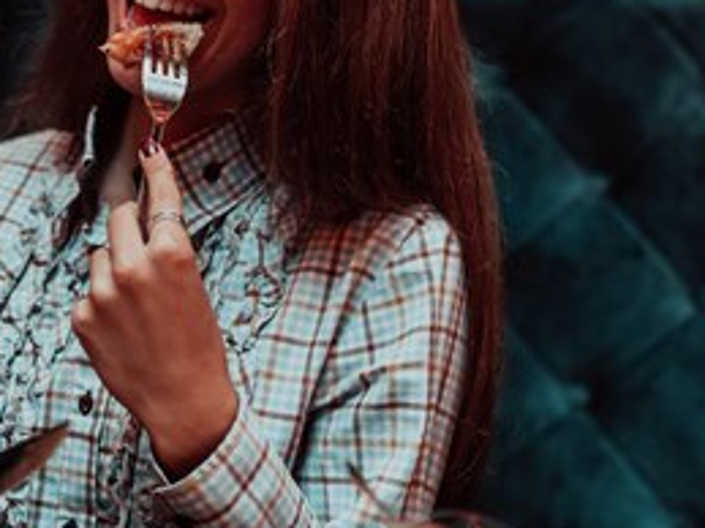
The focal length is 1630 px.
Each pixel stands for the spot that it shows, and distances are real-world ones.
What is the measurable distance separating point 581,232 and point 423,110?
58cm

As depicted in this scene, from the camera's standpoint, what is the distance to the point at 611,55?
2239mm

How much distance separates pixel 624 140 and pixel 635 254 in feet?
0.51

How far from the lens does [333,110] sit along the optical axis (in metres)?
1.67

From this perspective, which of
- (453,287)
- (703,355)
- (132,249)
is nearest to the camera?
(132,249)

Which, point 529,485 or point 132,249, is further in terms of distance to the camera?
point 529,485

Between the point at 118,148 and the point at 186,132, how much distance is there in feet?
0.32

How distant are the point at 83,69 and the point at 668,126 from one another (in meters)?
0.81

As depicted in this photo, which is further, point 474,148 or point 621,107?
point 621,107

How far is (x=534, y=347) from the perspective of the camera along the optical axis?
2.24 meters

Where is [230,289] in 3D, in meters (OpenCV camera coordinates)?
(-0.12, 0.03, 1.66)

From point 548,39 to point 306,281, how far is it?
2.50ft

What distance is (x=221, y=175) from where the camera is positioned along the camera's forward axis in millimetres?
1728

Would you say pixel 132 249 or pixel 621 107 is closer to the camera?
pixel 132 249

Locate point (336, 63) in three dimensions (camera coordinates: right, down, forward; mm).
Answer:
(-16, -203, 1654)

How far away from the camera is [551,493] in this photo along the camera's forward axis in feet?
7.29

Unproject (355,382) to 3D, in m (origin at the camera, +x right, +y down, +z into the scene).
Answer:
(0.00, 0.11, 1.59)

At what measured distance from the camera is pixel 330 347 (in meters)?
1.62

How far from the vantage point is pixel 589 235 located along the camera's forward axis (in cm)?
223

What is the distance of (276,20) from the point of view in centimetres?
165

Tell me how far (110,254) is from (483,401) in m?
0.56

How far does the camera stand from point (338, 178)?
5.49 ft

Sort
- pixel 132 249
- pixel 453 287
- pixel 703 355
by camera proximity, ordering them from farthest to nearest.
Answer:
pixel 703 355
pixel 453 287
pixel 132 249
